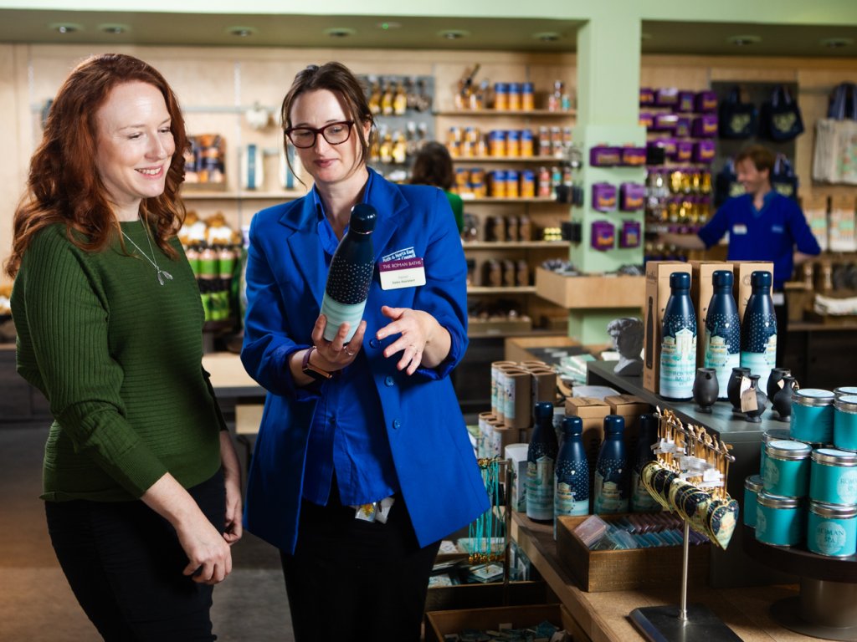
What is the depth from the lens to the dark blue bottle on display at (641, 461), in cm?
225.0
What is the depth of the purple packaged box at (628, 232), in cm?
671.9
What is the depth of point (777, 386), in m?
2.125
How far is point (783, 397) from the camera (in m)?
2.062
